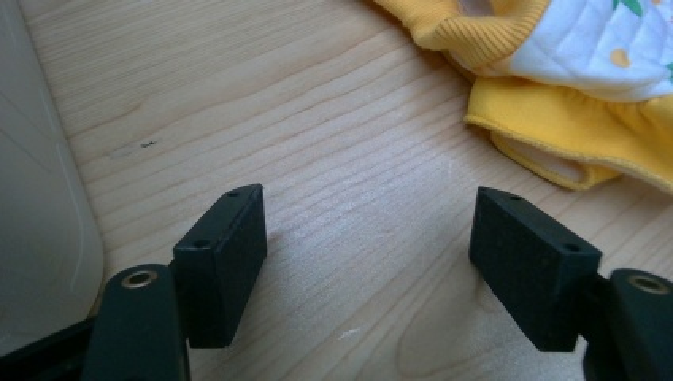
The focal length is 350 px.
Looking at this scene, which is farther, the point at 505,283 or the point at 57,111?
the point at 57,111

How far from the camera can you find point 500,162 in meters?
0.12

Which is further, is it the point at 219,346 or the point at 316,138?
the point at 316,138

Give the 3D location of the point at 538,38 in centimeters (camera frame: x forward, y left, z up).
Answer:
(10.6, -6.3, 4.7)

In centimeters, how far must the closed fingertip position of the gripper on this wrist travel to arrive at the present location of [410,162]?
2.6

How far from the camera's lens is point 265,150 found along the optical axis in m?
0.12

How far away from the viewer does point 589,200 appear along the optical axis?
11.7 cm

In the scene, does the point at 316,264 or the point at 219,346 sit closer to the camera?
the point at 219,346

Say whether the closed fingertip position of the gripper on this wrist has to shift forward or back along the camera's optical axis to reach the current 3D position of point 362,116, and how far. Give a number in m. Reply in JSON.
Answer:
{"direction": "forward", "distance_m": 0.020}

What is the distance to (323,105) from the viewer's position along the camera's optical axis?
0.14 m

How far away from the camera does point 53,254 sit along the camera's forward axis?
3.20 inches

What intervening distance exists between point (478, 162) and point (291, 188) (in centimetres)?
6.7

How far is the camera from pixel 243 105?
136mm

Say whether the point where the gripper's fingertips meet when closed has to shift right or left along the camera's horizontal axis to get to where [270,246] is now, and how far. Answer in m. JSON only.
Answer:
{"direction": "left", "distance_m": 0.030}

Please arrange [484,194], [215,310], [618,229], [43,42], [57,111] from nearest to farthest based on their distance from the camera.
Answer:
[215,310]
[484,194]
[618,229]
[57,111]
[43,42]

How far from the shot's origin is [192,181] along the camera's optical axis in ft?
0.39

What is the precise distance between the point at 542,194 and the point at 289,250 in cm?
8.8

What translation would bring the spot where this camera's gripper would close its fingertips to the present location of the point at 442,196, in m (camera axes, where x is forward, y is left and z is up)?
(0.004, -0.026, 0.006)

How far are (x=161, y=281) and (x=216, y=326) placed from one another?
1.4 cm

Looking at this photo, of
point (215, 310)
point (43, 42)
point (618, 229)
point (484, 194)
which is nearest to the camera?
point (215, 310)

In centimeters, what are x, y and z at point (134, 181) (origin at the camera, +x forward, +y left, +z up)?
(11.8, 7.0, 0.3)

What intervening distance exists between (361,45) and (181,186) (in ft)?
0.32

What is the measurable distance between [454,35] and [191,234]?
4.12 inches

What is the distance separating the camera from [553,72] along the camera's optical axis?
10.7 cm

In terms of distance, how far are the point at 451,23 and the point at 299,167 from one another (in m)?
0.07

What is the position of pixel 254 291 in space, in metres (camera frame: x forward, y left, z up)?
(0.101, 0.024, -0.030)

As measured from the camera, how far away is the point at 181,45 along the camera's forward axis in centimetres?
15.3
